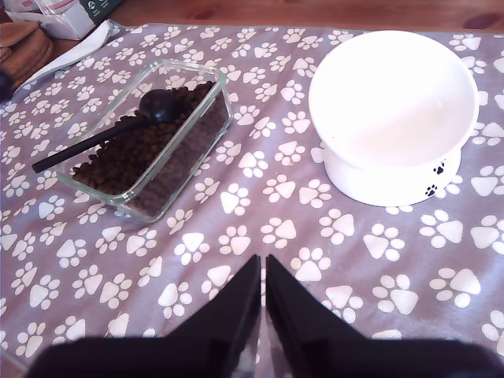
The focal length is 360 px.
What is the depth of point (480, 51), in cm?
38.8
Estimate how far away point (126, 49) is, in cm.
60.1
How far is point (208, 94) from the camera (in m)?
0.368
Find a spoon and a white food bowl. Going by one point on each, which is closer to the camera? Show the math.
Spoon: pixel (158, 106), depth ≈ 38.9 cm
White food bowl: pixel (394, 106), depth ≈ 31.8 cm
Comparison: 31.8 < 38.9
Answer: white food bowl
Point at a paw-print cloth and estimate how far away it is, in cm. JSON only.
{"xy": [415, 271], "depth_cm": 27.7}
